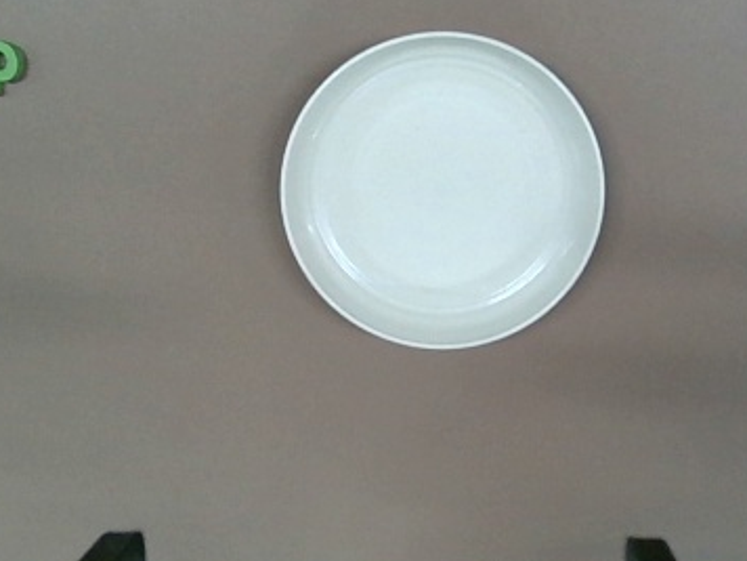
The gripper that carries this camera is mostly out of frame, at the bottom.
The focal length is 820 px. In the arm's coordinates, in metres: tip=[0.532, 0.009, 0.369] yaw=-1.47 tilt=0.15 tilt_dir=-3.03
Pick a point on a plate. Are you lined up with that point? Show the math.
Plate: at (443, 167)
Where the gripper would land: (421, 201)
Gap right in the image ≈ 0.014 m
Gap up in the image ≈ 0.023 m
Image right, in the arm's axes = (cos(yaw), sin(yaw)) = (cos(-1.47), sin(-1.47)) = (0.101, -0.995)
Image up, in the arm's axes = (-sin(yaw), cos(yaw)) = (0.995, 0.101)
Move = gap right * image right + gap up * image up = 0.014 * (0.101, -0.995) + 0.023 * (0.995, 0.101) = (0.024, -0.012) m
New position = tip + move = (0.532, 0.009) + (0.024, -0.012) = (0.556, -0.003) m
Length of the move = sqrt(0.024^2 + (-0.012)^2) = 0.027 m
Lined up (within 0.02 m)? 0.027 >= 0.02, so no
